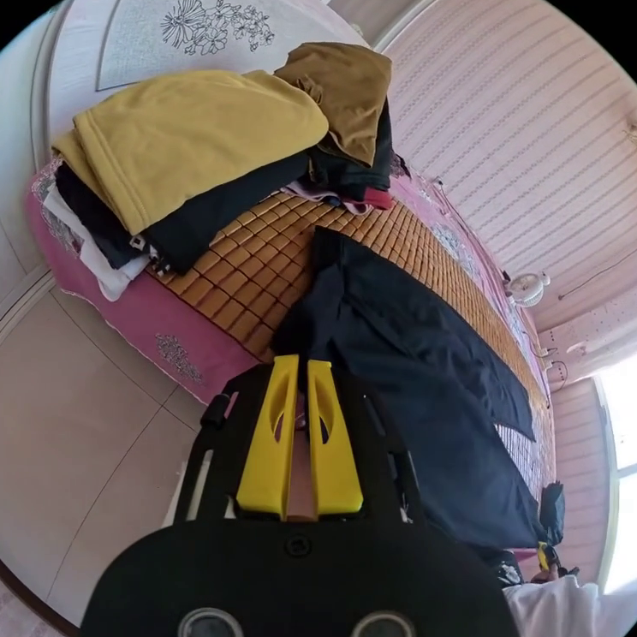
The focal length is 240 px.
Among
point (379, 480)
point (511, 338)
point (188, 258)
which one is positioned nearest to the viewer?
point (379, 480)

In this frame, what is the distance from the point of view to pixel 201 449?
0.065 m

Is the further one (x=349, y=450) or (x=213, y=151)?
(x=213, y=151)

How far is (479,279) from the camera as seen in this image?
98.4 centimetres

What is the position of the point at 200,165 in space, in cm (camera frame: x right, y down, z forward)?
(-12.0, -16.6, 21.1)

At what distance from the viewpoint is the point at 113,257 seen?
0.208 meters

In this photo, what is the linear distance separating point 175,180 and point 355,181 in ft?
1.049

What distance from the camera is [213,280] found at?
284 mm

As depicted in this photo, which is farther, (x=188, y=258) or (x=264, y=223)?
(x=264, y=223)

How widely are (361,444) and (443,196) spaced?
80.12 inches

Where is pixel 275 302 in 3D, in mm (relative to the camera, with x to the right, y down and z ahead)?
(-57, -22, 314)

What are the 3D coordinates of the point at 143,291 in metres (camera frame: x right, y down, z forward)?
(-0.228, -0.043, 0.266)

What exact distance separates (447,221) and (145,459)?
168.5cm

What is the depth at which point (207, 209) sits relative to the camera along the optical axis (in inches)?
9.76

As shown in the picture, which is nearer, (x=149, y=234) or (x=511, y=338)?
(x=149, y=234)

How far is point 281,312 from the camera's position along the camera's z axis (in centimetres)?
31.2

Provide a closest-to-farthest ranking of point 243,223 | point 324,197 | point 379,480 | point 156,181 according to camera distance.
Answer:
point 379,480 → point 156,181 → point 243,223 → point 324,197

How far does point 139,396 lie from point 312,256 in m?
0.626

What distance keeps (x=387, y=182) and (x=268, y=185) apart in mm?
270

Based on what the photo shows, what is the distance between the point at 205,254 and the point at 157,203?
108mm

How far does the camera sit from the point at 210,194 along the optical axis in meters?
0.245

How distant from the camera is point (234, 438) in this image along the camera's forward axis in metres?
0.070

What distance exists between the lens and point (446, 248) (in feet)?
2.953
